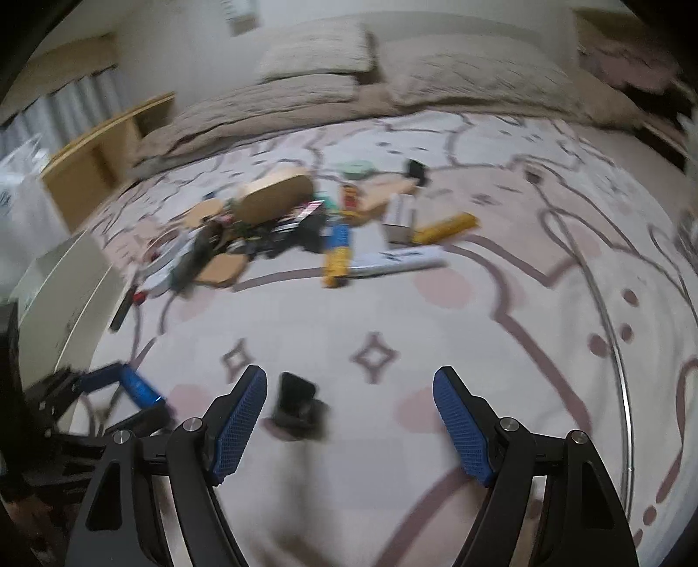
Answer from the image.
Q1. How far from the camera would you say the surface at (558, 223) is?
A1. Close to 220 mm.

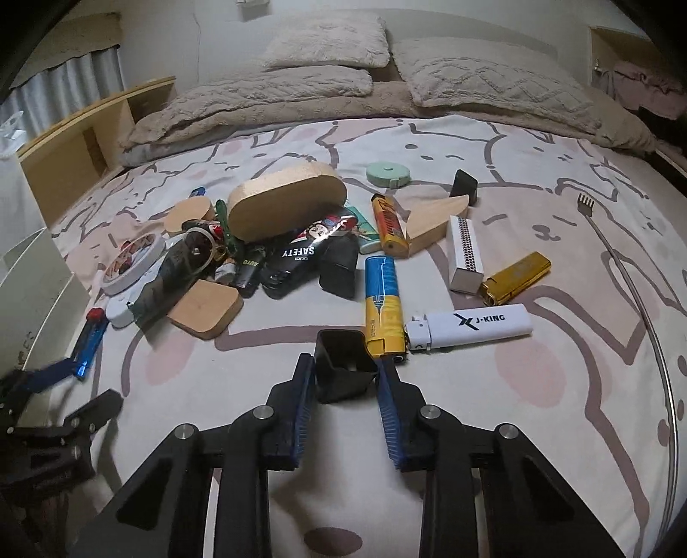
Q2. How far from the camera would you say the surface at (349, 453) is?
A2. Close to 103 mm.

